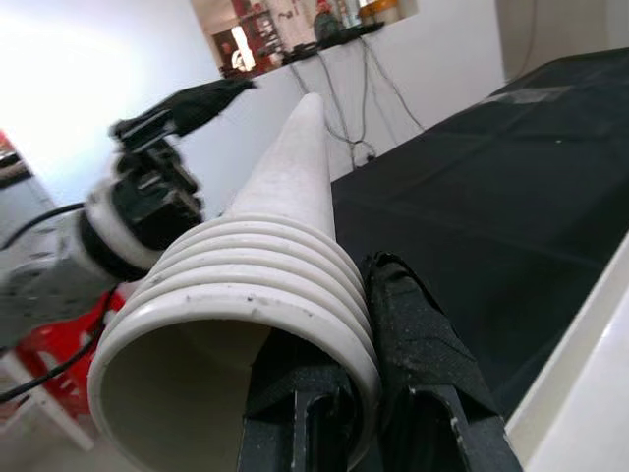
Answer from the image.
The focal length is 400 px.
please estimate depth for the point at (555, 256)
Around 30.6 cm.
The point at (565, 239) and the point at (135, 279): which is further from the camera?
The point at (565, 239).
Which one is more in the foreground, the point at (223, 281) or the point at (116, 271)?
The point at (223, 281).
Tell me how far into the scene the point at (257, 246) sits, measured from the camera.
Around 6.8 cm.
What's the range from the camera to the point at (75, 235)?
Around 23.0 cm.
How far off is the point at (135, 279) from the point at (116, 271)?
Around 1.3 cm.
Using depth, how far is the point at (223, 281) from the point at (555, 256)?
Around 31.9 cm.
